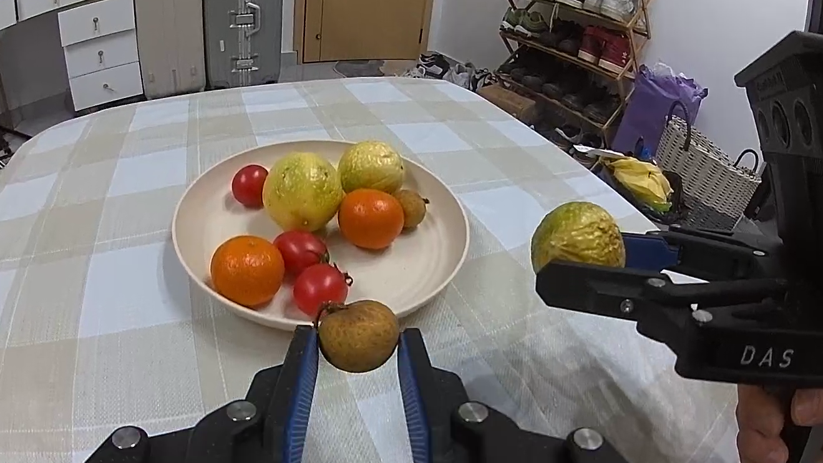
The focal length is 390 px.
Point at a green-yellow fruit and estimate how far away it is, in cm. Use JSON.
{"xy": [302, 189], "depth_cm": 29.7}
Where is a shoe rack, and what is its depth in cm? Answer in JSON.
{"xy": [635, 29], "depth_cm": 127.4}
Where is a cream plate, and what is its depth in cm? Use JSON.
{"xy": [403, 276], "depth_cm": 30.0}
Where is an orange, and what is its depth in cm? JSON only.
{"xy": [247, 265], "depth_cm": 24.2}
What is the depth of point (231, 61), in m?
1.939
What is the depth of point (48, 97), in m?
2.016
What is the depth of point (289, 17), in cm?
253.2
